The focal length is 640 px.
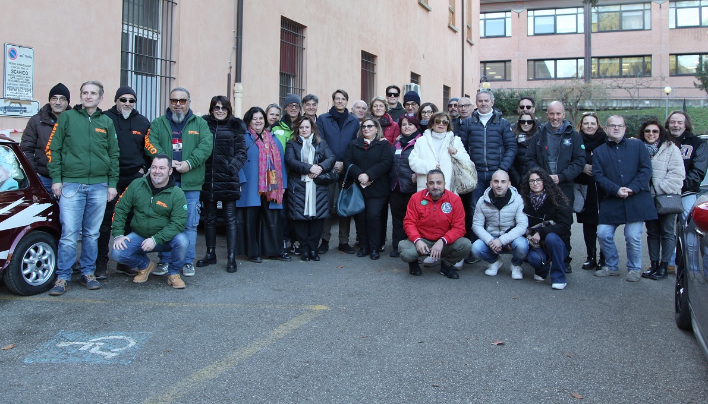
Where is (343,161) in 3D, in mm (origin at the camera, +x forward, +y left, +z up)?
(8336, 139, 522)

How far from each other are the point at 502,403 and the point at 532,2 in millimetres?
46748

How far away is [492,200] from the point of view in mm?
7082

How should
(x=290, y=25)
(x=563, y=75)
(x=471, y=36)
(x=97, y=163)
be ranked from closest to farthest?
(x=97, y=163)
(x=290, y=25)
(x=471, y=36)
(x=563, y=75)

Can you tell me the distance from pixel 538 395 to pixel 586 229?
4.41 meters

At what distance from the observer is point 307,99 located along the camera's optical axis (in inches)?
326

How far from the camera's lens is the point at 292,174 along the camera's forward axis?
7945 millimetres

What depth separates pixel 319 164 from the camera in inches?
310

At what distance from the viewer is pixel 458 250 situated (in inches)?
271

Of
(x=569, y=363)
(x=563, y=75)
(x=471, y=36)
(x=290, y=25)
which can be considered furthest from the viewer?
(x=563, y=75)

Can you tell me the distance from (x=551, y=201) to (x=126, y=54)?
631cm

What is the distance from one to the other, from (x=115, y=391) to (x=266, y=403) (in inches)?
36.0

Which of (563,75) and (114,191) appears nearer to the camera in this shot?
(114,191)

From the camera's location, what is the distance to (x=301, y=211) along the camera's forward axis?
7.85 metres

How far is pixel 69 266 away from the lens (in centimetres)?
610

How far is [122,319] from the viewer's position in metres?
5.21

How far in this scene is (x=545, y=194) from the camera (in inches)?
276

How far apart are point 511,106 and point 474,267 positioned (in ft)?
120

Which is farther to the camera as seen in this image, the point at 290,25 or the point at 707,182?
the point at 290,25

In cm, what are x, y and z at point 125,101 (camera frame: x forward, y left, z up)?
(669, 238, 105)

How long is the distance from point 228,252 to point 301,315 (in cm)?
211

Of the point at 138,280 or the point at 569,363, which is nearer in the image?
the point at 569,363

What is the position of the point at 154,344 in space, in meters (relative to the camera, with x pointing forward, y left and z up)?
(4.61, 1.43, -1.03)
